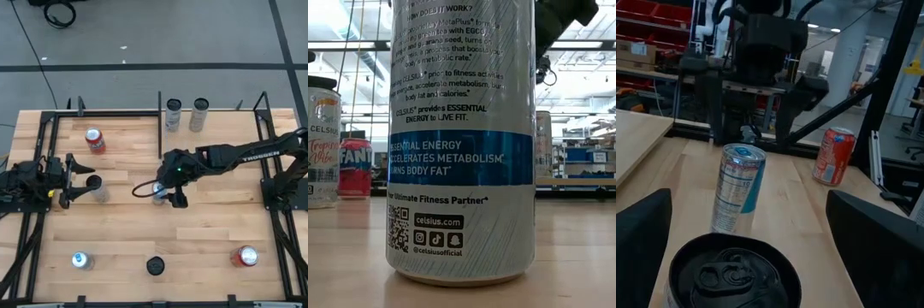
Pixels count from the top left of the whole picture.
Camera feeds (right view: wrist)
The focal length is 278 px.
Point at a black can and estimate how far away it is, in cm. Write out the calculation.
Location: (733, 275)
Endpoints: (670, 270), (795, 270)
Apparent size = 795 - 670 = 125 px
True size ≈ 5.4 cm
Depth = focal length * true size / apparent size = 278 * 5.4 / 125 = 12.0 cm
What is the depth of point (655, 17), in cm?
332.9
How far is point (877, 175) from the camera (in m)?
0.684
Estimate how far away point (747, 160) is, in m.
0.306
